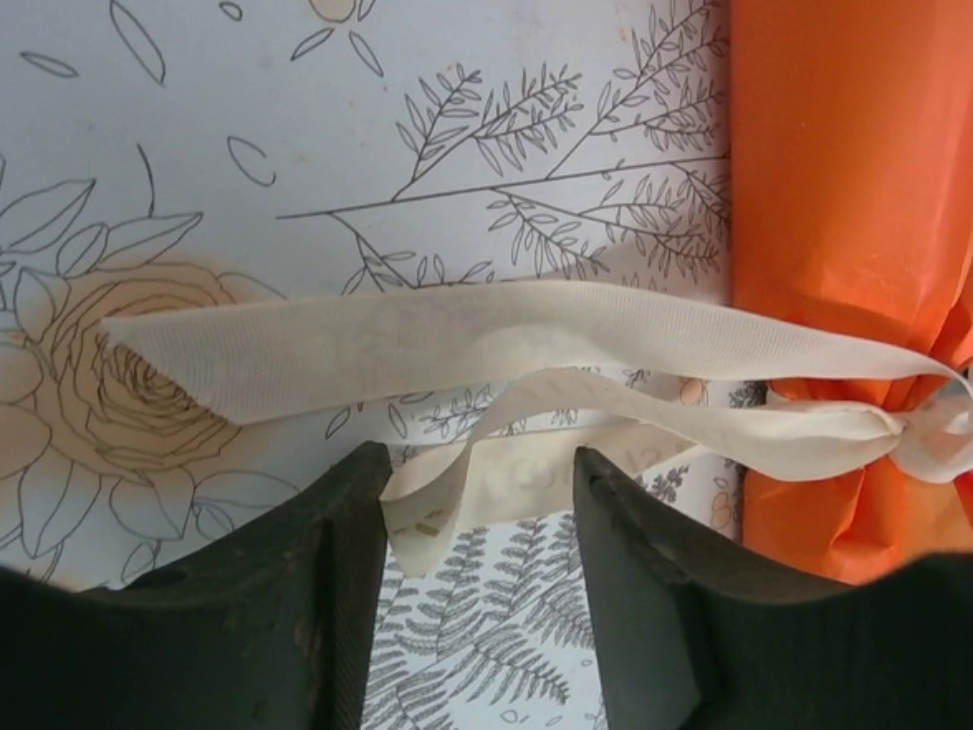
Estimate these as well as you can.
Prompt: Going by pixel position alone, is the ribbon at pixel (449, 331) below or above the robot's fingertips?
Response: The ribbon at pixel (449, 331) appears above the robot's fingertips in the photo.

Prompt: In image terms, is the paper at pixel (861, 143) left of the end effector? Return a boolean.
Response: false

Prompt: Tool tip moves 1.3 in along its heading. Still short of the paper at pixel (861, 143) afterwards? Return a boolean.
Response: true

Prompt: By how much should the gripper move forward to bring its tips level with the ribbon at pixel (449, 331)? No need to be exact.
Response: 1 in along the approach axis.

